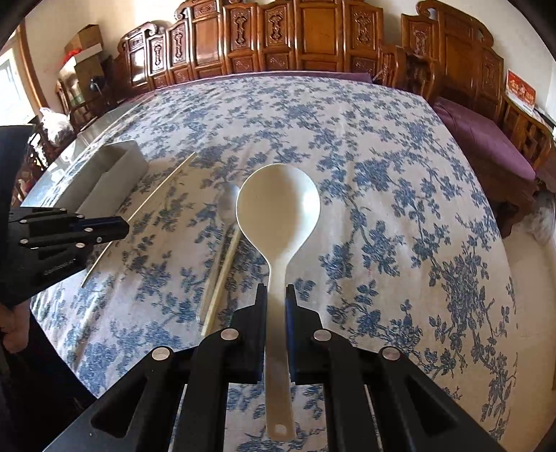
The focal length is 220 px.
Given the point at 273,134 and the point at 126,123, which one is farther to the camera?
the point at 126,123

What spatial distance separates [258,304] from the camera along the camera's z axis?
0.335ft

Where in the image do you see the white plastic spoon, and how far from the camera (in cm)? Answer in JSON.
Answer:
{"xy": [278, 210], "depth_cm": 14.9}

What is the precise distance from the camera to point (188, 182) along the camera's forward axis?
0.277m

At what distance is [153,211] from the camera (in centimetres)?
25.1

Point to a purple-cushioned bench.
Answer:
(481, 138)

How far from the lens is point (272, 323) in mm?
103

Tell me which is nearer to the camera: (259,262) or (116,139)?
(259,262)

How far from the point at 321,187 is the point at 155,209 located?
0.208 m

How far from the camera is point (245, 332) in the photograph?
0.271 feet

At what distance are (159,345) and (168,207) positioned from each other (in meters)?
0.164

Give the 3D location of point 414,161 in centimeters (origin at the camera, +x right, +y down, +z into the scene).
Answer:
(20.0, -9.6, 27.2)

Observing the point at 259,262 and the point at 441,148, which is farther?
the point at 441,148

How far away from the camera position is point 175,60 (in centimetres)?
113.6

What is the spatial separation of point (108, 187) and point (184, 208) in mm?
130

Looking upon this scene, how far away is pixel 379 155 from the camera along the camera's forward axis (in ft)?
0.925

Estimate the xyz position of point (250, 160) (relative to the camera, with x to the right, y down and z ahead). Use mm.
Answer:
(-37, -90, 293)

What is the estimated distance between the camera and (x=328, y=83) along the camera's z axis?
512 millimetres

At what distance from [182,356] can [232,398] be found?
96 millimetres
